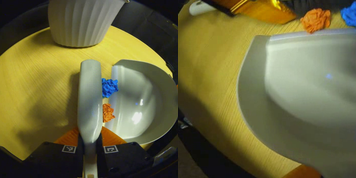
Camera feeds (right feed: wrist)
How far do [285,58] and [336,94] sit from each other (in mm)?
77

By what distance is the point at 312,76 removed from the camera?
0.17 m

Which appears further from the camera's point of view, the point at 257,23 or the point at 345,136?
the point at 257,23

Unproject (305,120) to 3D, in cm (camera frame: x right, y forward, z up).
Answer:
(3.9, 16.9, -3.8)

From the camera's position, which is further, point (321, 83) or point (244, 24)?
point (244, 24)

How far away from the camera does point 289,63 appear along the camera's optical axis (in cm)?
18.8

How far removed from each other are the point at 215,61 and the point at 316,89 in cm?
18.3

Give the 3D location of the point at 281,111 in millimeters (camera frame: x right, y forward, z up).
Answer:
(16, 182, -29)

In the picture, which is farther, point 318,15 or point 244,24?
point 244,24

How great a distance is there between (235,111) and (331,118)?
0.455 feet

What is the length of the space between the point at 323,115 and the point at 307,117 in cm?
1.7

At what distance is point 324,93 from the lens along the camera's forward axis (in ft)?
0.54

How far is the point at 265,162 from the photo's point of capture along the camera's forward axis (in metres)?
0.21

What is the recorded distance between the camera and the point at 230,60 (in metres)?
0.25

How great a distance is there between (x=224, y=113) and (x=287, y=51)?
0.463 ft

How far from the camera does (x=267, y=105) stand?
0.18 meters

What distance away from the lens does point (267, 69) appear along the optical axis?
200mm

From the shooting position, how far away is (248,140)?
22.3 cm

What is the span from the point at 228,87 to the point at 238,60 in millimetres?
45

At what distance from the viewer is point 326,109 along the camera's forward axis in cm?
16.1

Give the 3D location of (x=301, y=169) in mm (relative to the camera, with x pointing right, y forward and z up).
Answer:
(20, 117, -73)
